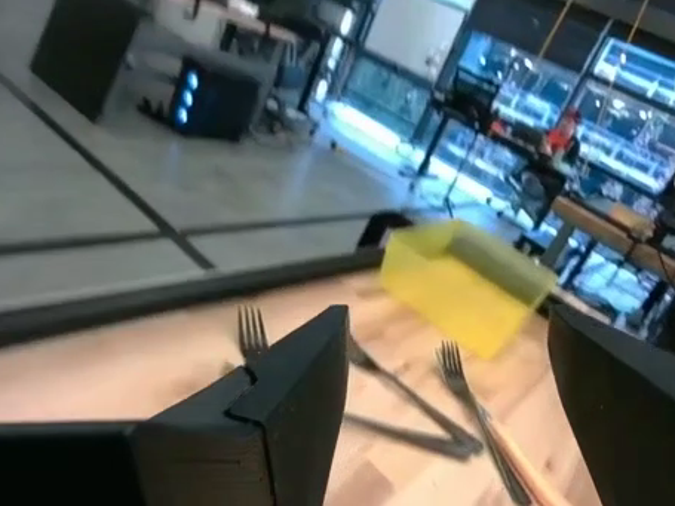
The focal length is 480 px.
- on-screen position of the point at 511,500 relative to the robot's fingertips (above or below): below
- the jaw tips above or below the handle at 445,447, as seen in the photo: above
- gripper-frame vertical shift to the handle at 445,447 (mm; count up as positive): -233
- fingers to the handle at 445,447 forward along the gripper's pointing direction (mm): 214
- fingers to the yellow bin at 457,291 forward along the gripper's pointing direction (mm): 399
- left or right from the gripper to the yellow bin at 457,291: right
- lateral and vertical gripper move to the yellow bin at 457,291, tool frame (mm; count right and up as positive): (47, -182)
